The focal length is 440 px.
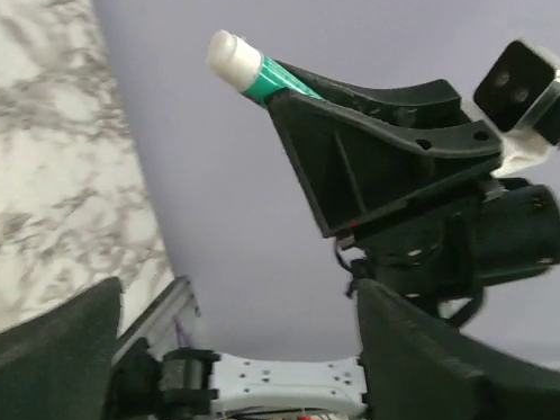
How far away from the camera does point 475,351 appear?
0.085 meters

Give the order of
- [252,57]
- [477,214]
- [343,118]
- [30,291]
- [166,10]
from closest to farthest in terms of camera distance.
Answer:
[252,57], [343,118], [477,214], [30,291], [166,10]

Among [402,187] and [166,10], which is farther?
[166,10]

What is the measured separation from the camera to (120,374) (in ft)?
1.862

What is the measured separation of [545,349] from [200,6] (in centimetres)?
84.6

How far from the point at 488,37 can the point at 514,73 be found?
1.599ft

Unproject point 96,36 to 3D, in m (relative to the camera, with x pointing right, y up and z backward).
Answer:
(-0.301, 0.283, -0.718)

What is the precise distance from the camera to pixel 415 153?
0.223 m

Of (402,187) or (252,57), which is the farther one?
(402,187)

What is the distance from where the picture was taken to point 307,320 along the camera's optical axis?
0.854 metres

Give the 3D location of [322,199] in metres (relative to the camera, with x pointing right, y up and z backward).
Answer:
(0.022, 0.005, -0.233)

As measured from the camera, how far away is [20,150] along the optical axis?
503 mm

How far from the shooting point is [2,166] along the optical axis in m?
0.472

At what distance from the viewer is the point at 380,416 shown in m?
0.114

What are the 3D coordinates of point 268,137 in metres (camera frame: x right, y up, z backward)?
(-0.021, 0.123, -0.769)

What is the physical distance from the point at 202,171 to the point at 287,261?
22.8 centimetres

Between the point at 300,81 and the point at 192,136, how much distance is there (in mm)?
600

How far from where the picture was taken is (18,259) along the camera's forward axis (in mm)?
466

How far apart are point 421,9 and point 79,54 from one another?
0.519 meters

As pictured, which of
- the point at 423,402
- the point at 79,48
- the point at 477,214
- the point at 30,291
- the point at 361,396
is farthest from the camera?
the point at 79,48

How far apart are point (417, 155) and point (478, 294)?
155 millimetres

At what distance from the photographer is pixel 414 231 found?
26.6 centimetres

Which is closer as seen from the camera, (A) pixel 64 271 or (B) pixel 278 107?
(B) pixel 278 107
